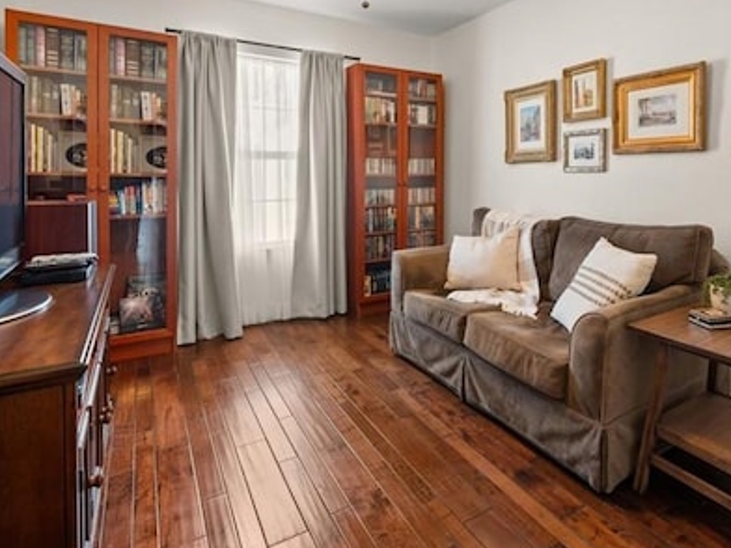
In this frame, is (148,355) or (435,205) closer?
(148,355)

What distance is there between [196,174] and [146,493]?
2.13 meters

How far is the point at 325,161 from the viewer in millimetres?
3903

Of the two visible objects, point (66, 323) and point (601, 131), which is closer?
point (66, 323)

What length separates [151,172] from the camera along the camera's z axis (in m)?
3.30

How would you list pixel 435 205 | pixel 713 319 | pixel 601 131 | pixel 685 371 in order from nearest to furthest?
1. pixel 713 319
2. pixel 685 371
3. pixel 601 131
4. pixel 435 205

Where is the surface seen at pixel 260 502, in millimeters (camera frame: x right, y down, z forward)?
(-347, 804, 1893)

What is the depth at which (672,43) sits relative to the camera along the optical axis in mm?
2195

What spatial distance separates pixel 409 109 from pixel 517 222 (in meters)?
1.62

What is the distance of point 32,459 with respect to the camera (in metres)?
1.22

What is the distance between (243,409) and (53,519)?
136cm

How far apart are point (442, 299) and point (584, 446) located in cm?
111

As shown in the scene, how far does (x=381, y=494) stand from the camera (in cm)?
186

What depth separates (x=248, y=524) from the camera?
1.79m

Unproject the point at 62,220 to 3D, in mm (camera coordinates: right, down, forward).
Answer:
(-1371, -267, 2507)

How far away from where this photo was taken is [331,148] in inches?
153

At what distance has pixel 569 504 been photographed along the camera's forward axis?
67.0 inches

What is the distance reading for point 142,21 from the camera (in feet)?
11.0

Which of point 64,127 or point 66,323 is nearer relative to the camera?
point 66,323

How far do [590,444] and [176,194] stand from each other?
2.78 metres

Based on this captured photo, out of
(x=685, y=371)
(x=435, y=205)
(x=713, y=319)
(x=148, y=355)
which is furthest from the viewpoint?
(x=435, y=205)

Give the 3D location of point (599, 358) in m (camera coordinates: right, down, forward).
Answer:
(0.86, 0.31, 1.66)

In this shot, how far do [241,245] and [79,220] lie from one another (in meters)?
1.43
